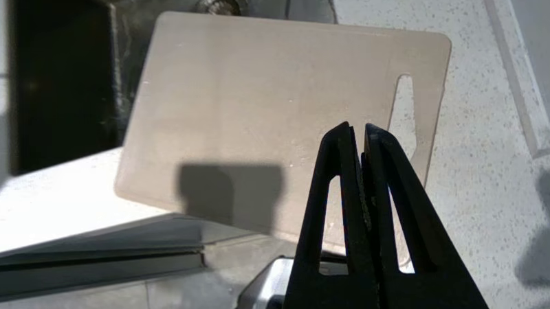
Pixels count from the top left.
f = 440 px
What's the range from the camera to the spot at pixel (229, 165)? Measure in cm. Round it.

54 cm.

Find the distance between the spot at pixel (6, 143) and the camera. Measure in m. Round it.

0.67 m.

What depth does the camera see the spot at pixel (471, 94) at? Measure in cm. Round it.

45 cm.

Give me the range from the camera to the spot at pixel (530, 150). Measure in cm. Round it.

41 cm.

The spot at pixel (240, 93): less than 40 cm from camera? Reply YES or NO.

NO.

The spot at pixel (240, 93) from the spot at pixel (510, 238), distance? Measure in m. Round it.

0.35 m.

